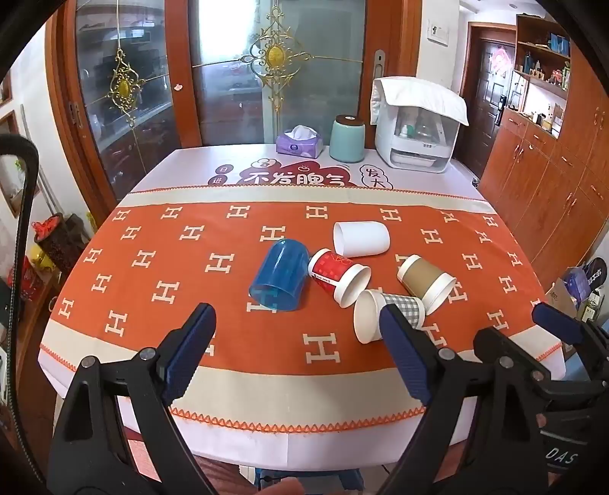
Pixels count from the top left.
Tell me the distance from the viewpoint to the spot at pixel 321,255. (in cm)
36.6 cm.

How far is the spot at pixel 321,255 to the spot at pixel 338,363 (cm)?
16.8 cm.

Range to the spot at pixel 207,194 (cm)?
58.5 cm.

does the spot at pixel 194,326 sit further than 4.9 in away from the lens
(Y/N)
N.

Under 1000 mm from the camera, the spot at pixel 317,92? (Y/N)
Y.

